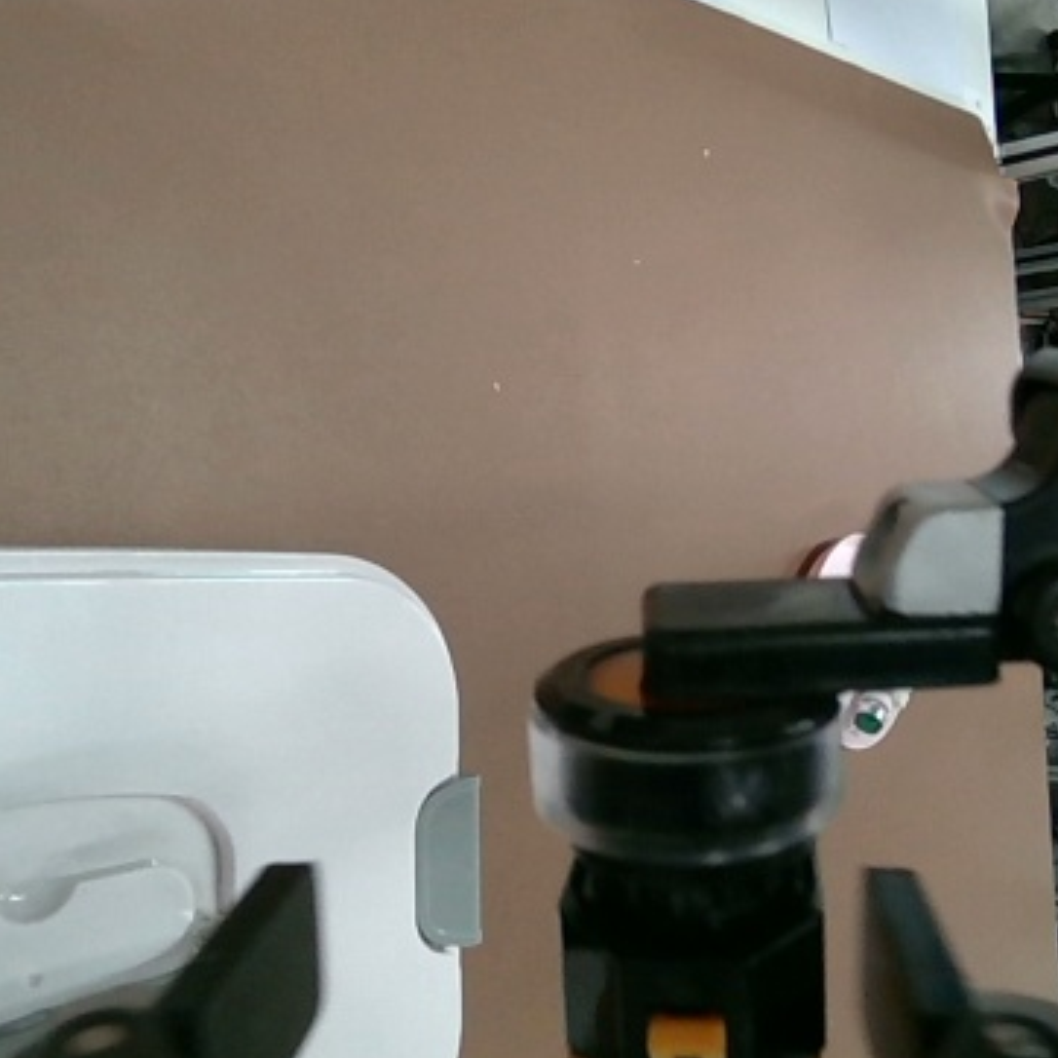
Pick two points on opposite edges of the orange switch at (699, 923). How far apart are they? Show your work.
Actual size ≈ 3.6 cm
Edge pixels: (559, 923), (822, 923)
Size in pixels = 822 - 559 = 263 px
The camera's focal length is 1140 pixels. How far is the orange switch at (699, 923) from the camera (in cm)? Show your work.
Distance from the camera = focal length * actual size / size in pixels = 1140 * 3.6 / 263 = 15.6 cm
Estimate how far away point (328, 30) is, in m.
0.586
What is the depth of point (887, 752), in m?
1.039
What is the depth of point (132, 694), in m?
0.342
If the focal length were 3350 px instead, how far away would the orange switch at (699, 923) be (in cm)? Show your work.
Distance from the camera = focal length * actual size / size in pixels = 3350 * 3.6 / 263 = 45.9 cm
